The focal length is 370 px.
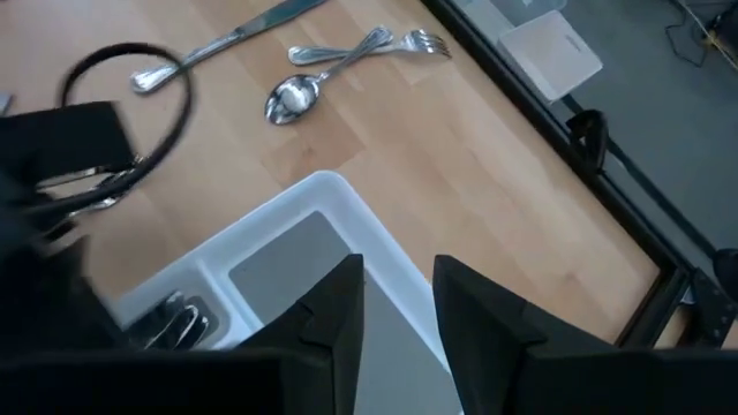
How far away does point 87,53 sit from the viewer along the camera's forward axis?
327mm

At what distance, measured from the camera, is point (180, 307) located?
0.879 feet

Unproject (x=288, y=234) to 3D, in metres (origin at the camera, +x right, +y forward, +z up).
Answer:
(-0.068, 0.320, -0.024)

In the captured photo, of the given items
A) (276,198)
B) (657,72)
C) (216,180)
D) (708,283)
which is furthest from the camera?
(657,72)

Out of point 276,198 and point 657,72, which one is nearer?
point 276,198

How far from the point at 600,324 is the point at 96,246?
18.29 inches

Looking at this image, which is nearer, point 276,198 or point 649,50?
point 276,198

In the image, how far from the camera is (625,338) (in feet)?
1.230

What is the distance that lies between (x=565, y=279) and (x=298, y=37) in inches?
14.90

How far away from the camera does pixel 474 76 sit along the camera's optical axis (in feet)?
1.457

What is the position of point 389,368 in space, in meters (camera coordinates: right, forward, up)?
(0.017, 0.307, -0.133)

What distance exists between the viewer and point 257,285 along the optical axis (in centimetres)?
30.1

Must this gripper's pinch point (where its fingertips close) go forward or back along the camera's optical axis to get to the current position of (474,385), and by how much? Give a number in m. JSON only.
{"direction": "back", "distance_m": 0.032}

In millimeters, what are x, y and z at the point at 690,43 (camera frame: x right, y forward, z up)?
(1837, 2115, 930)

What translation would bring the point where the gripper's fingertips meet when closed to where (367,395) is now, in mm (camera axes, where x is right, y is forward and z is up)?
(-11, 187, -132)

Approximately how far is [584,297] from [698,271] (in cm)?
14.4

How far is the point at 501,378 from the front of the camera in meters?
0.066

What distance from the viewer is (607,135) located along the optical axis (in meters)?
0.415

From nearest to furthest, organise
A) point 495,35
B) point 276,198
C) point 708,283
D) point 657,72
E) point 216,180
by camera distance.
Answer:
point 276,198
point 216,180
point 708,283
point 495,35
point 657,72

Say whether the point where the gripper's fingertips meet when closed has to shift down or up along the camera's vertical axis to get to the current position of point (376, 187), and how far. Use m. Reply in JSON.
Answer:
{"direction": "up", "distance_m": 0.037}

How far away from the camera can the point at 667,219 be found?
1.636 meters

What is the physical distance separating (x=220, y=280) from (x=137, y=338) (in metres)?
0.065

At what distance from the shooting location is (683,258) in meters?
0.417

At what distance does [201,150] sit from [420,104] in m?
0.228

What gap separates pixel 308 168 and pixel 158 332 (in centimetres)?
17.8

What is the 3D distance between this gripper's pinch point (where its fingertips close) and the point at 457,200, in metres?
0.286

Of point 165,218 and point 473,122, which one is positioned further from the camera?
point 473,122
